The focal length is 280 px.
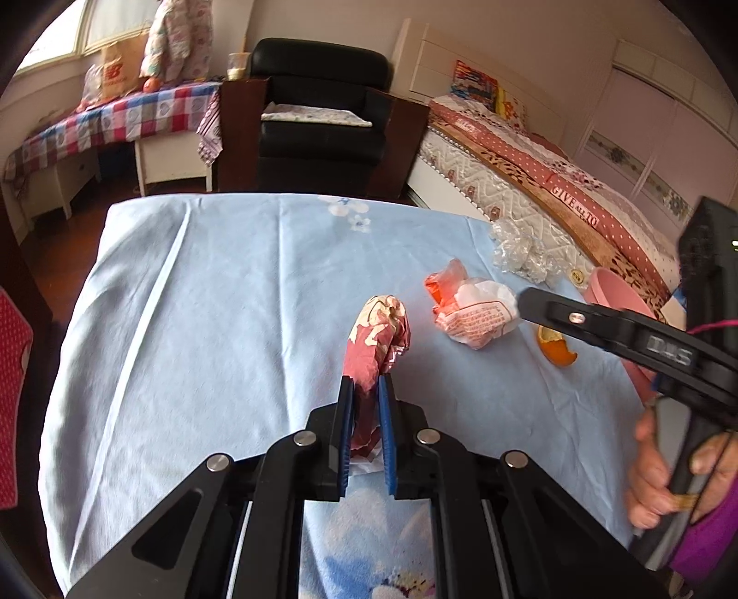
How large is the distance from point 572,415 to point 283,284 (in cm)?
25.5

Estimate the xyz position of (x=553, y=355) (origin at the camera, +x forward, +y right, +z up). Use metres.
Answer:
(0.205, 0.160, -0.037)

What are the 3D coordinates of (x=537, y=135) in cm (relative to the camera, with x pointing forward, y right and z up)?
(165.7, 137.2, 143.2)

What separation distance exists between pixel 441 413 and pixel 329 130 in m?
1.204

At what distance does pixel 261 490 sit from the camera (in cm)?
5.6

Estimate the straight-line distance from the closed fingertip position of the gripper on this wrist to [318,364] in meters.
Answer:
0.044

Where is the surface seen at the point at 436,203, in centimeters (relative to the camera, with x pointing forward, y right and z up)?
(119.1, 31.1, 49.4)

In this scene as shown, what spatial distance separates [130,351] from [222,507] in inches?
5.28

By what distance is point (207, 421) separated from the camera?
12.3 centimetres

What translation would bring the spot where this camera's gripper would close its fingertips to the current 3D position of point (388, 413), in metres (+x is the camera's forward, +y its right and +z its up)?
(-0.039, 0.007, 0.001)

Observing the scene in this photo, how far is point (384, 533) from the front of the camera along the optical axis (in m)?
0.109

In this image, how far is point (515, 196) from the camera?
78.4 centimetres

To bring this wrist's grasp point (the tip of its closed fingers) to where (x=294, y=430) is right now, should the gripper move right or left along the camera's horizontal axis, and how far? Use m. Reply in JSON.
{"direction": "left", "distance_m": 0.037}

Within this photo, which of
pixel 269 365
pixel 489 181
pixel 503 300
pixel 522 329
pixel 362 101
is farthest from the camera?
pixel 362 101

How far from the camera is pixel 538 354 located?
218 mm

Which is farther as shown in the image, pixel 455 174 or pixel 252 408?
pixel 455 174

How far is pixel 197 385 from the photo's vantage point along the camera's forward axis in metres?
0.134

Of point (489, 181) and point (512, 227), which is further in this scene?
point (489, 181)

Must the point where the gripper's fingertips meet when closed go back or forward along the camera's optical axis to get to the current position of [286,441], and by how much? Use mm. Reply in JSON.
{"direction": "back", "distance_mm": 54}

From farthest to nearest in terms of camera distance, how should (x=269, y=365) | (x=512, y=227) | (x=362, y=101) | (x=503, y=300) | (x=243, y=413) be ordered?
(x=362, y=101), (x=512, y=227), (x=503, y=300), (x=269, y=365), (x=243, y=413)

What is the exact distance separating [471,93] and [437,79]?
0.248 metres

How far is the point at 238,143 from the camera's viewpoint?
93.9cm

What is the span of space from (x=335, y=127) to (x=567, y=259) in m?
1.013

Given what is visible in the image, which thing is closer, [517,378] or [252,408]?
[252,408]

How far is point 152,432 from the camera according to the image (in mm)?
108

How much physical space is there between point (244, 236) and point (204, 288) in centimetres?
6.2

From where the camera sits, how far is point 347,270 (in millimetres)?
222
